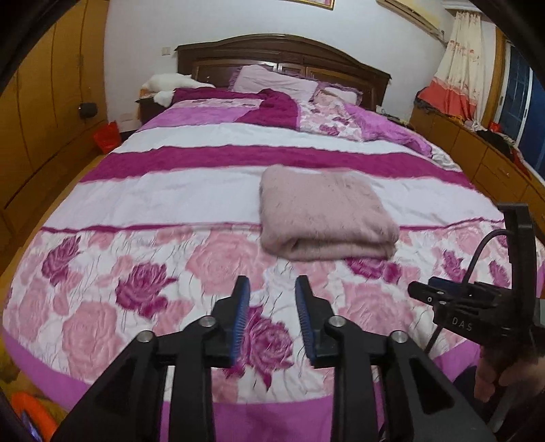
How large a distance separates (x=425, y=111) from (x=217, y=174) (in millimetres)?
2378

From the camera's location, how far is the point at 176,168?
46.6 centimetres

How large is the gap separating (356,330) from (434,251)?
1.316 feet

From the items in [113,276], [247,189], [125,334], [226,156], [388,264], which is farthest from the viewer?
[226,156]

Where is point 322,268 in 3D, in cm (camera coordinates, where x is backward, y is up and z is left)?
(-29.9, -6.0, -7.2)

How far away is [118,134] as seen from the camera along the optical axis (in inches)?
63.83

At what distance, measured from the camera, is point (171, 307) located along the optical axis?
220mm

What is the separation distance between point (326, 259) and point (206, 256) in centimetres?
17.8

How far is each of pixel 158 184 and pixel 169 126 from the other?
1.802ft

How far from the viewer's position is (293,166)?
0.51 meters

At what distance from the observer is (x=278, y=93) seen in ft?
4.02

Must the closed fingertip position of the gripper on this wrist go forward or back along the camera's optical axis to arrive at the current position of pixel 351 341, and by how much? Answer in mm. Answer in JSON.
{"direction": "back", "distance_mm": 64}

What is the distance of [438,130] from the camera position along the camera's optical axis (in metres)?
1.44

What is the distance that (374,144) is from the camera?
0.73 meters

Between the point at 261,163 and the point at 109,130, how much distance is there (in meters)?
2.11

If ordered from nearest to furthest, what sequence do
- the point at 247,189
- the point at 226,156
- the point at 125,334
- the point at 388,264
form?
the point at 125,334
the point at 388,264
the point at 247,189
the point at 226,156

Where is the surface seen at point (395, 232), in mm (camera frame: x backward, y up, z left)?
(-304, -8, -202)

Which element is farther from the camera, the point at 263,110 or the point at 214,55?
the point at 214,55

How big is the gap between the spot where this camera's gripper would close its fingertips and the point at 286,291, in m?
0.14

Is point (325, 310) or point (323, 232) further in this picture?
point (323, 232)

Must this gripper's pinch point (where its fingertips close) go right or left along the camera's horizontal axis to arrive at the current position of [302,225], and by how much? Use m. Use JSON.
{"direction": "right", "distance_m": 0.040}

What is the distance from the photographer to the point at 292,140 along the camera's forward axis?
677mm

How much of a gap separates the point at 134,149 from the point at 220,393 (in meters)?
0.74

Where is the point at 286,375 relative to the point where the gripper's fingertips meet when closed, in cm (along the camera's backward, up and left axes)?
(-5.3, -12.4, -1.4)

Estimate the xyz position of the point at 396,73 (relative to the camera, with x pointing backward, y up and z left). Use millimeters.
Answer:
(-1475, 1654, -1311)

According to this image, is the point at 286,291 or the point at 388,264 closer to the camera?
the point at 286,291

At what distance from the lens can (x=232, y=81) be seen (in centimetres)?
140.8
